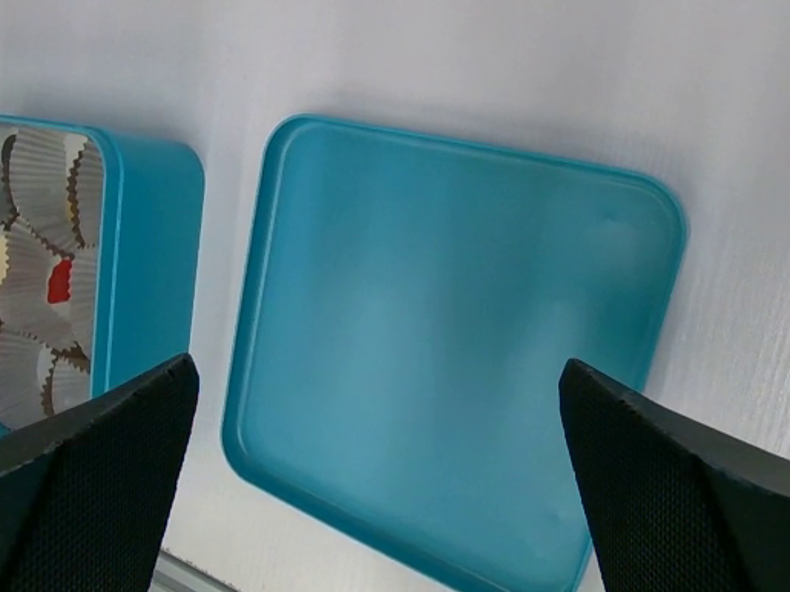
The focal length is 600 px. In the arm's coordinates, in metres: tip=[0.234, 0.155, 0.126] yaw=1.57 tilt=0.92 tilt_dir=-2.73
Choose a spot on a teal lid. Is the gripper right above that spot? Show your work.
Teal lid: pixel (447, 376)
Where the gripper would land: (506, 329)
Gap right in the picture ≈ -0.027 m
Gap up in the picture ≈ -0.021 m
Picture right, in the arm's axes = (cos(yaw), sin(yaw)) = (cos(1.57), sin(1.57)) = (0.001, 1.000)
Picture up, in the arm's axes = (-sin(yaw), cos(yaw)) = (-1.000, 0.001)
Move = gap right × picture right + gap up × picture up = -0.027 × (0.001, 1.000) + (-0.021) × (-1.000, 0.001) = (0.021, -0.027) m
Goal = tip + move = (0.234, 0.155) + (0.021, -0.027) = (0.255, 0.128) m
Length of the move = √(0.021² + (-0.027)²) = 0.034 m
Lined up (within 0.02 m)? 0.034 ≥ 0.02, so no
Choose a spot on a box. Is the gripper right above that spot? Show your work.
Box: pixel (146, 238)
Where the gripper would land: (506, 329)
Gap right in the picture ≈ -0.165 m
Gap up in the picture ≈ 0.039 m
Picture right, in the arm's axes = (cos(yaw), sin(yaw)) = (cos(1.57), sin(1.57)) = (0.001, 1.000)
Picture up, in the arm's axes = (-sin(yaw), cos(yaw)) = (-1.000, 0.001)
Move = gap right × picture right + gap up × picture up = -0.165 × (0.001, 1.000) + 0.039 × (-1.000, 0.001) = (-0.039, -0.165) m
Goal = tip + move = (0.234, 0.155) + (-0.039, -0.165) = (0.195, -0.010) m
Length of the move = √((-0.039)² + (-0.165)²) = 0.170 m
Lined up (within 0.02 m)? 0.170 ≥ 0.02, so no
